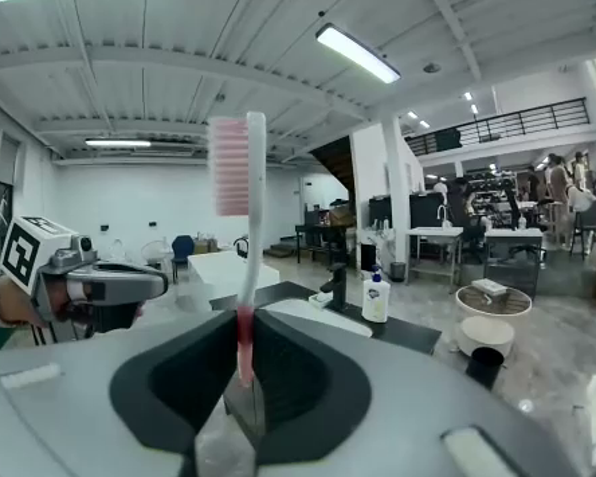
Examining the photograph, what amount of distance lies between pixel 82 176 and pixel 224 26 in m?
4.538

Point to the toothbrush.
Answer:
(257, 199)

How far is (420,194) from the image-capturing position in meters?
3.074

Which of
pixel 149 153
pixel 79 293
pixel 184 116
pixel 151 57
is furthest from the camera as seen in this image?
pixel 149 153

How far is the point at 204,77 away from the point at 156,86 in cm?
67.6

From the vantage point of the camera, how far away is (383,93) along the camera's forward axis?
9.121 feet

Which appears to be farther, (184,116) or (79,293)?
(184,116)

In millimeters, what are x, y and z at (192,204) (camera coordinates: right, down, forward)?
(-2562, -802, 4465)

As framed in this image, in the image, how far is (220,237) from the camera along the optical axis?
4967mm

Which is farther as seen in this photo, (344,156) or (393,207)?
(344,156)

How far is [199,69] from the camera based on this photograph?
150.1 cm

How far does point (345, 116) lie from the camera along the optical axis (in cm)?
361.7

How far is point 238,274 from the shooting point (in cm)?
199.0

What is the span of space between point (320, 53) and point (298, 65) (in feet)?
1.016

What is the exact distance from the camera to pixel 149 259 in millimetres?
3427

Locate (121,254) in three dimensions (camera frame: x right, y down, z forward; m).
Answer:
(-3.735, 0.459, 3.345)

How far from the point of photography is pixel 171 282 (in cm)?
319.0

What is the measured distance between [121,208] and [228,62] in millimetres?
3969
